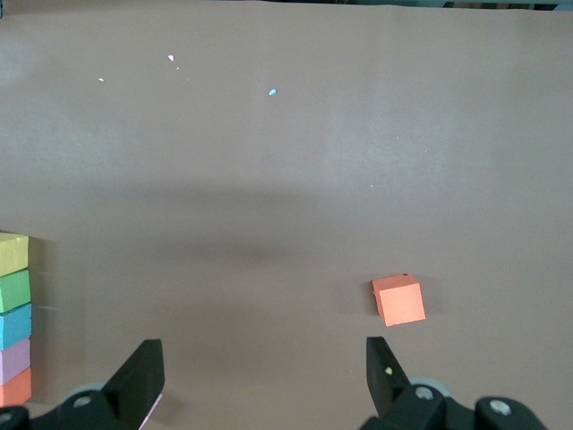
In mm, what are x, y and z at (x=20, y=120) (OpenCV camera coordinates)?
(-466, -166, 595)

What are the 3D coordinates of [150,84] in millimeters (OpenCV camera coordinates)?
(-229, -219, 572)

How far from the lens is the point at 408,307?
1.736ft

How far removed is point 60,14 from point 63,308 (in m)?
0.510

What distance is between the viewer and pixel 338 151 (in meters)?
0.564

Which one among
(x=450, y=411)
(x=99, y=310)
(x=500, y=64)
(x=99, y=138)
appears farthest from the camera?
(x=99, y=310)

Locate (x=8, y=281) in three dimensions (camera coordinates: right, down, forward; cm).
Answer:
(-47.8, 11.1, 58.5)

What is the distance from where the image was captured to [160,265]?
0.611m

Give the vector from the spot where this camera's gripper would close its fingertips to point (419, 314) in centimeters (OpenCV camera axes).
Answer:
(21.2, 9.1, 36.6)

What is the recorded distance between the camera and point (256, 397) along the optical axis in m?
0.630

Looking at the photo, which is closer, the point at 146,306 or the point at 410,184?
the point at 410,184

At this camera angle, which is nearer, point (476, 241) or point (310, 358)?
point (476, 241)

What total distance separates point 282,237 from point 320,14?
0.361 meters

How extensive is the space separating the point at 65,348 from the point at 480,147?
0.814m

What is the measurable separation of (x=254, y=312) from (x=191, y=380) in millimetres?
181

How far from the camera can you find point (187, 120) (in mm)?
575

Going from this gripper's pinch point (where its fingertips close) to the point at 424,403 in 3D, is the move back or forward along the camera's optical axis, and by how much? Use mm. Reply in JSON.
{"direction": "back", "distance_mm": 64}

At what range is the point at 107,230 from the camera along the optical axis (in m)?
0.609

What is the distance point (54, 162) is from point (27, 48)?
0.629ft

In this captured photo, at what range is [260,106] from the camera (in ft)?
1.849

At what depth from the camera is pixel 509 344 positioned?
0.584 m

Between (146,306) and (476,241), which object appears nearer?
(476,241)

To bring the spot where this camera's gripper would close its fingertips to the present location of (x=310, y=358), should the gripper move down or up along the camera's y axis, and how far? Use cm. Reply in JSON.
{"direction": "down", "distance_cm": 19.3}

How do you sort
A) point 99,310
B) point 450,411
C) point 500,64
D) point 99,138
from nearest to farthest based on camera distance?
point 450,411 < point 500,64 < point 99,138 < point 99,310

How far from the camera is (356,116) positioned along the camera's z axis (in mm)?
555

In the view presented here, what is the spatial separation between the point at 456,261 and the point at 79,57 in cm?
71.5

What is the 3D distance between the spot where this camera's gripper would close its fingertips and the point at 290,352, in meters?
0.486
